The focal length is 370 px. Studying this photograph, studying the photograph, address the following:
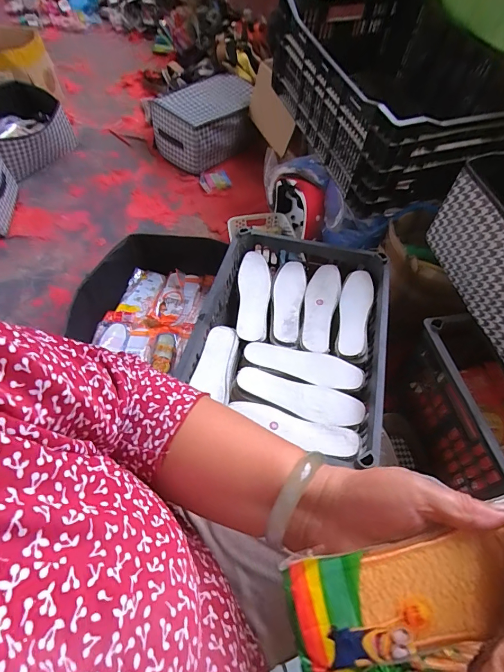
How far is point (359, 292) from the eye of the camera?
0.822m

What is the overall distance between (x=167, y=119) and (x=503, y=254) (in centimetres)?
123.4

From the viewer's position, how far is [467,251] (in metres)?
0.682

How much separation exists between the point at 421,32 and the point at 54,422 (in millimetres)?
1375

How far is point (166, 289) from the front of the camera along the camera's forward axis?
1.044 meters

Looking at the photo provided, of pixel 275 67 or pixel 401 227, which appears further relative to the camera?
pixel 275 67

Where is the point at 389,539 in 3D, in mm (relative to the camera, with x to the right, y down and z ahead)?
(86, 127, 234)

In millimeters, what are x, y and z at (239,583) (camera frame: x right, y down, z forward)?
(-12, 222, 336)

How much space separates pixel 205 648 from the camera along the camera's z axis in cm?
23.7

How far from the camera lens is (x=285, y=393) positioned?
0.675m

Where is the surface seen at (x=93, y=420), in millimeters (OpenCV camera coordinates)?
(-101, 54, 239)

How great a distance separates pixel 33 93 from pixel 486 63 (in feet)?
5.654

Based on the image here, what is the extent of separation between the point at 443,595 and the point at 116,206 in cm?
143.5

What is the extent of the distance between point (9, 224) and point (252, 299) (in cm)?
102.7

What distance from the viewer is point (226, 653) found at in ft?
0.793

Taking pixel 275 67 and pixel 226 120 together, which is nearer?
pixel 275 67

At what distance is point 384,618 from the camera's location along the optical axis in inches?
8.74

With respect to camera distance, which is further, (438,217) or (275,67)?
(275,67)

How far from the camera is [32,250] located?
1.252m

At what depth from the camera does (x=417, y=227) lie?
0.941 m

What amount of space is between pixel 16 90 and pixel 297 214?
1.401 metres

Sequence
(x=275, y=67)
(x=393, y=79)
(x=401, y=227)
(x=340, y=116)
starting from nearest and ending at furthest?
(x=340, y=116) → (x=401, y=227) → (x=275, y=67) → (x=393, y=79)

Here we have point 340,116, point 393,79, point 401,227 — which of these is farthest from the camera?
point 393,79
